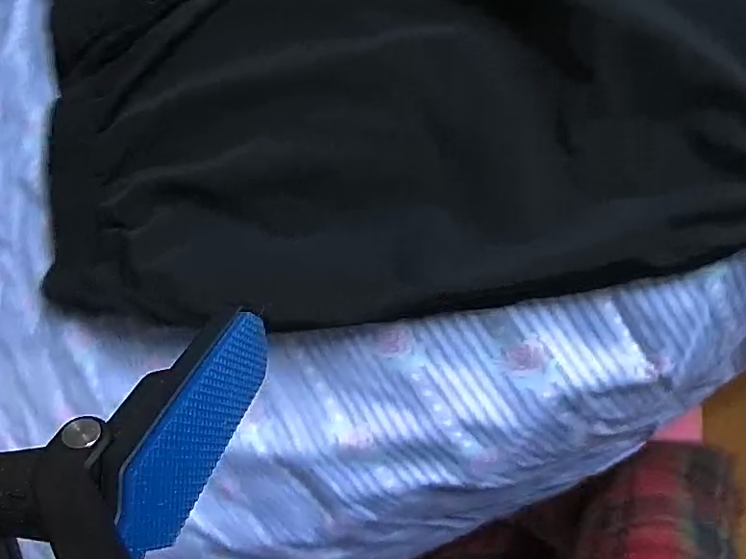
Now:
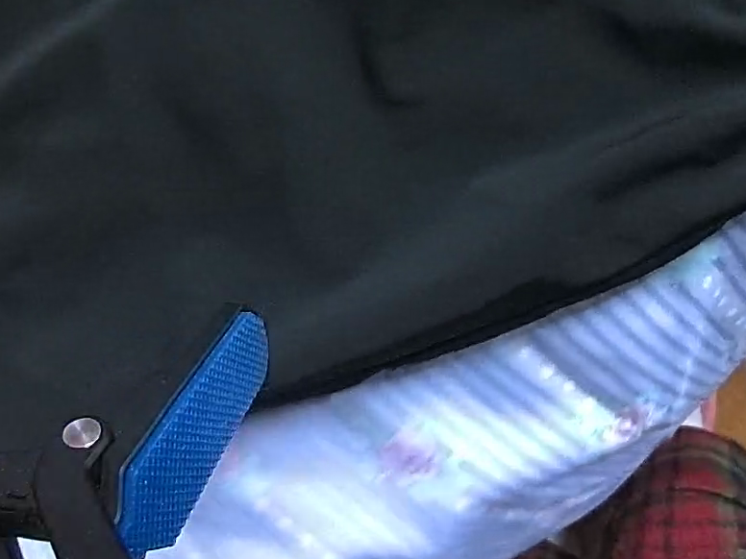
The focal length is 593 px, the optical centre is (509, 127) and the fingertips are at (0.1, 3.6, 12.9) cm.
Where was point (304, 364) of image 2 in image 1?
[473, 285]
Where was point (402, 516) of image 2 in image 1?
[506, 398]
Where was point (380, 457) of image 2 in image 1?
[505, 356]
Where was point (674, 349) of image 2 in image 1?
[689, 323]
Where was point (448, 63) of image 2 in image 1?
[605, 139]
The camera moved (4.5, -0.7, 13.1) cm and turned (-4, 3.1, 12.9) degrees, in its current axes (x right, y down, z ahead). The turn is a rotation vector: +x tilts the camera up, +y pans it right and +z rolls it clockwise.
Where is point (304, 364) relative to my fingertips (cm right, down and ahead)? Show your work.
Same point in image 1: (473, 285)
Lens distortion: too large to triangulate
Depth by eye ≈ 14.2 cm
Right of the camera ≈ -5.5 cm
Down from the camera ≈ 6.3 cm
From the fingertips = (right, down, depth) − fingertips = (-5.5, 6.3, 14.2) − (0.1, 3.6, 12.9) = (-5.6, 2.7, 1.3) cm
Is that point where the fingertips would close? no
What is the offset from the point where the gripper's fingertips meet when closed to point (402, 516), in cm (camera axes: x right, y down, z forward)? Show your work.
Same point in image 1: (506, 398)
Lens distortion: too large to triangulate
Depth by eye ≈ 15.6 cm
Right of the camera ≈ -3.4 cm
Down from the camera ≈ 12.3 cm
From the fingertips = (right, down, depth) − fingertips = (-3.4, 12.3, 15.6) − (0.1, 3.6, 12.9) = (-3.5, 8.7, 2.7) cm
Is that point where the fingertips would close? no
